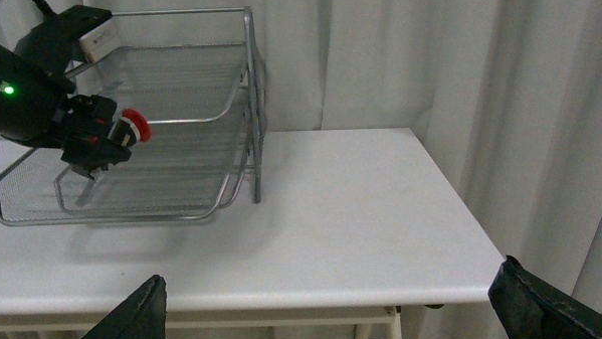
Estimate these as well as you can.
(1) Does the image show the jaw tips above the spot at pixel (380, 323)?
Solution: Yes.
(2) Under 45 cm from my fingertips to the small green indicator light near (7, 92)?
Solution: Yes.
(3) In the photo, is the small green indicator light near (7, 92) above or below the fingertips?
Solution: Above.
